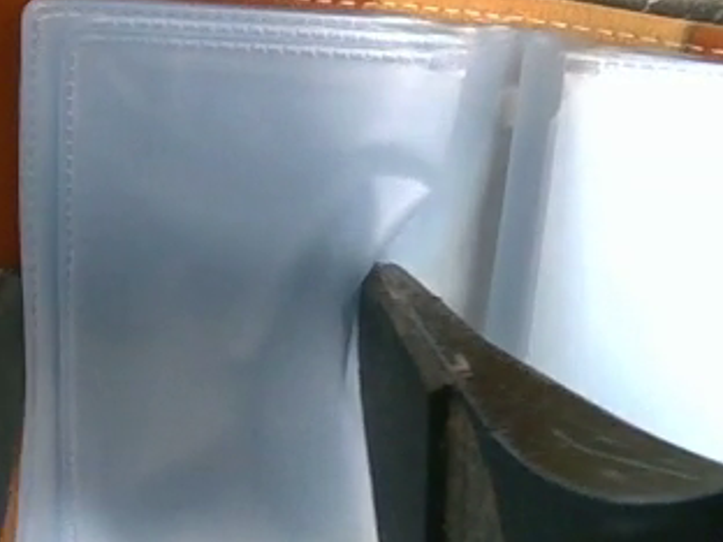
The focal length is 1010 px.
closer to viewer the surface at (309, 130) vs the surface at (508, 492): the surface at (508, 492)
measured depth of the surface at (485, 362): 105 mm
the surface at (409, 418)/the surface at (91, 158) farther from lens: the surface at (91, 158)
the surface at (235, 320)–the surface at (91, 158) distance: 32 mm
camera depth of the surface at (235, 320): 145 mm
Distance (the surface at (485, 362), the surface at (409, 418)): 11 mm
